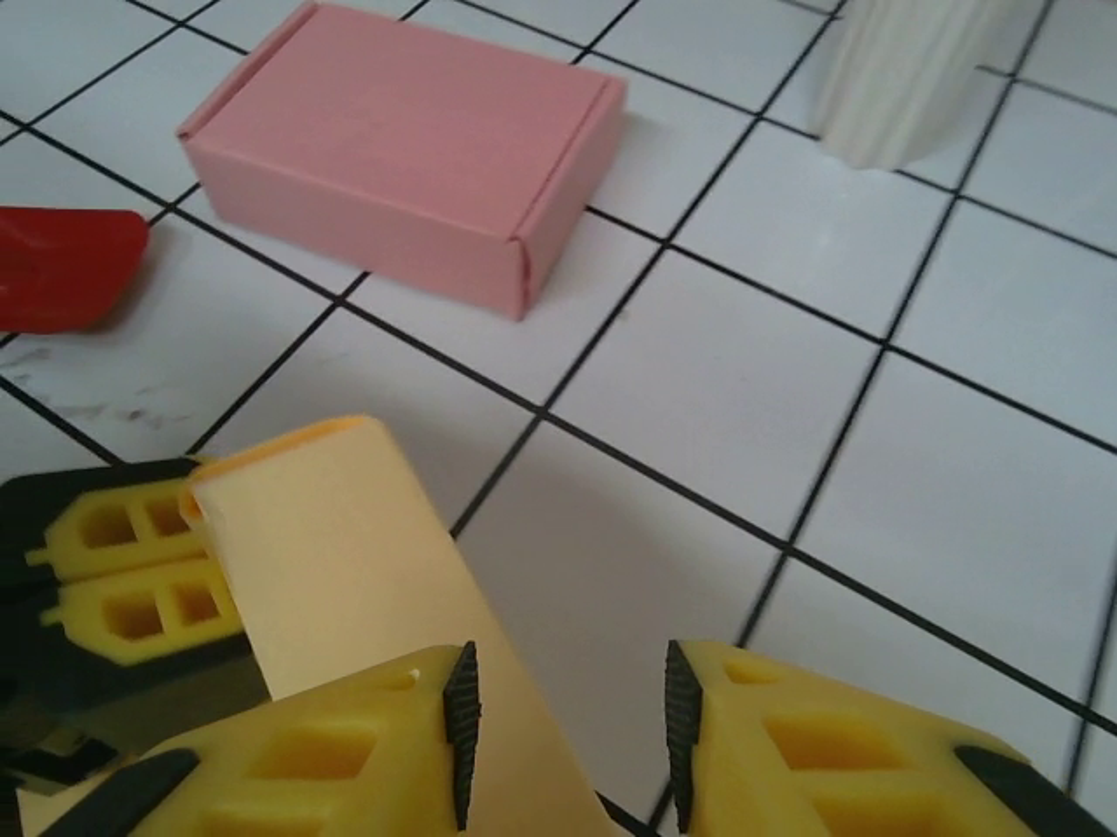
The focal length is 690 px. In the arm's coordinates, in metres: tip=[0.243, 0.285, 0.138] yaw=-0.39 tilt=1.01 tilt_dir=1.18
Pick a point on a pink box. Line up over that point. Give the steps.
Pink box: pixel (431, 157)
Spot straight below the gripper: (570, 766)
Offset right in the picture ≈ -0.051 m
Offset up in the picture ≈ 0.207 m
Picture right, in the arm's axes = (cos(yaw), sin(yaw)) = (cos(-0.39), sin(-0.39)) = (0.925, -0.380)
Picture up, in the arm's axes = (-sin(yaw), cos(yaw)) = (0.380, 0.925)
Move = offset right * picture right + offset up * picture up = -0.051 * (0.925, -0.380) + 0.207 * (0.380, 0.925) = (0.031, 0.211) m
Target = tip + move = (0.243, 0.285) + (0.031, 0.211) = (0.274, 0.496) m
Distance to move = sqrt(0.031^2 + 0.211^2) = 0.213 m
Lined up before the move (within 0.02 m)? 0.213 >= 0.02, so no
